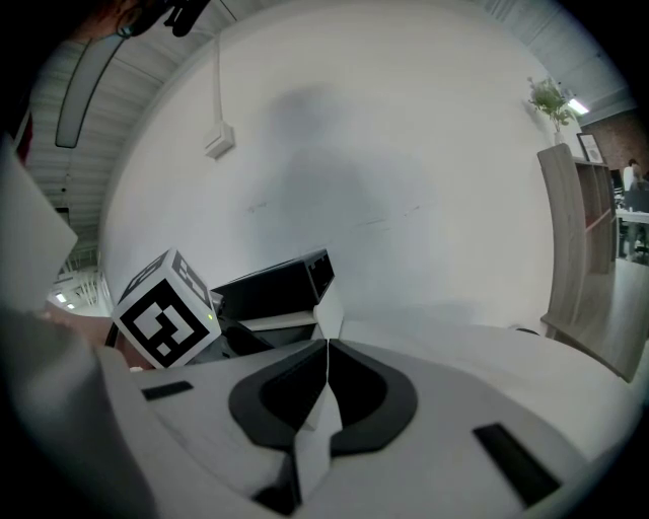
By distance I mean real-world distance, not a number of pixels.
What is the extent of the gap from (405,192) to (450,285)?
0.253 m

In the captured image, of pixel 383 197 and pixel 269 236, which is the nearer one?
pixel 383 197

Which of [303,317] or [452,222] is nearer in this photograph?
[303,317]

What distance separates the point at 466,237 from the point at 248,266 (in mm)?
576

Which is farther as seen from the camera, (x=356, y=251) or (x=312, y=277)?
(x=356, y=251)

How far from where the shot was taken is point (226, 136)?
12.56 inches

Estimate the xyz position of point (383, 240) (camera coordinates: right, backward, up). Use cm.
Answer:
(13.0, -33.1, 4.6)

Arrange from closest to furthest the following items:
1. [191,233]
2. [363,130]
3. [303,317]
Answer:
[303,317] → [363,130] → [191,233]

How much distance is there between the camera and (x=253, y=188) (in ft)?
1.195

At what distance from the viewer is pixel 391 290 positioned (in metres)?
0.346

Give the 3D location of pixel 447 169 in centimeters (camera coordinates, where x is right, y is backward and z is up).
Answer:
(28.6, -27.2, 21.5)

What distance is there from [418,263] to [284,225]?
33.3cm

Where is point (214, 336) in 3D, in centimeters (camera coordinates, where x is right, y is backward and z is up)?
(-8.5, -9.5, -5.7)

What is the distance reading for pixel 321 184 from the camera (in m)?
0.332

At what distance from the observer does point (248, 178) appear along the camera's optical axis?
0.362 meters

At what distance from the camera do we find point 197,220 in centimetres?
42.7

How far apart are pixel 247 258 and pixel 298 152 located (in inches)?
12.29

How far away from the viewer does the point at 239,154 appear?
354mm

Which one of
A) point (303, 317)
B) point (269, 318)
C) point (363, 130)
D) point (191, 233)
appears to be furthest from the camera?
point (191, 233)

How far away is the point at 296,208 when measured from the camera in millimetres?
353

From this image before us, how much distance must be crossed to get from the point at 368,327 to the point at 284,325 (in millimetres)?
245

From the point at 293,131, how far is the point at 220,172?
0.832 feet

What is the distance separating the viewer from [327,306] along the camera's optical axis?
0.816 ft
